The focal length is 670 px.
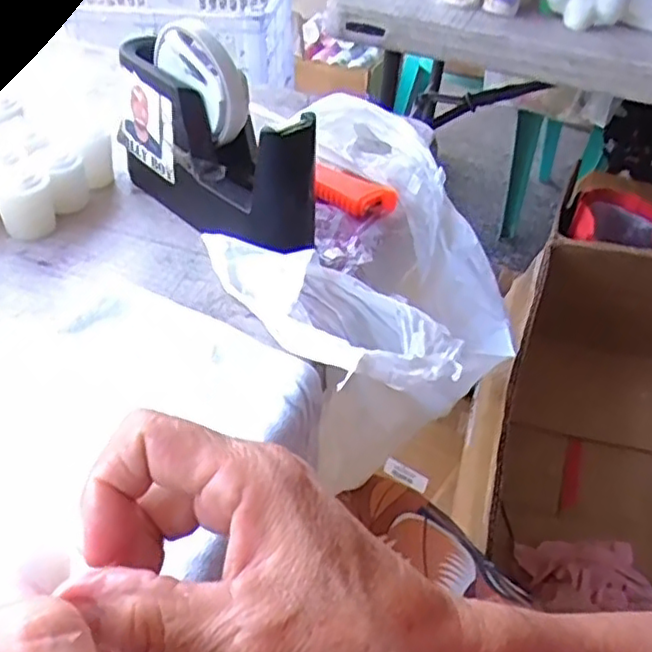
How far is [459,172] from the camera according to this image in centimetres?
217.1

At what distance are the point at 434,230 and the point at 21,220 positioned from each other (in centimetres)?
31.6

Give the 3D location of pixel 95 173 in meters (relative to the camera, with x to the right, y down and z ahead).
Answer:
(-0.183, -0.121, 0.530)

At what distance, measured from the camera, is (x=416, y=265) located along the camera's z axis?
545 millimetres

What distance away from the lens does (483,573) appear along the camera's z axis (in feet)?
1.514

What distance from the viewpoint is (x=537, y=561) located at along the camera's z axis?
816 millimetres

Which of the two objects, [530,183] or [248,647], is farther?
[530,183]

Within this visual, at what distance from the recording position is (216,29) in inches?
35.57

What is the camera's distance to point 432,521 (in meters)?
0.480

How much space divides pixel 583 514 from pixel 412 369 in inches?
22.95

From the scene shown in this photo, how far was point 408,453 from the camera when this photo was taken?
1075mm

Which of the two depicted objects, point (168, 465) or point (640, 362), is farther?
point (640, 362)

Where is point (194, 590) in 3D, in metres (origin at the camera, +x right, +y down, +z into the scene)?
(-0.036, 0.072, 0.182)

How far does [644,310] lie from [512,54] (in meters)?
0.404

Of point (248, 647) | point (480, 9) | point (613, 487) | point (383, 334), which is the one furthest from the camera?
point (480, 9)

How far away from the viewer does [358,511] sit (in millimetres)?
489

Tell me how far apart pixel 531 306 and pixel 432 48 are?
0.516 metres

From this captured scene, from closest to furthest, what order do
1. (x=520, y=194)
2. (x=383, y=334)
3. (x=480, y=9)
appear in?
(x=383, y=334)
(x=480, y=9)
(x=520, y=194)

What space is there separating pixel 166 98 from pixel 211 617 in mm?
381

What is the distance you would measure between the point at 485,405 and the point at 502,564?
0.242m

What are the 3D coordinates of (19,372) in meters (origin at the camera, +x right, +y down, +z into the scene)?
(-0.175, 0.026, 0.381)

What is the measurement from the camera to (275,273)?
0.441m

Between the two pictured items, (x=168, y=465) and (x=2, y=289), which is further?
(x=2, y=289)
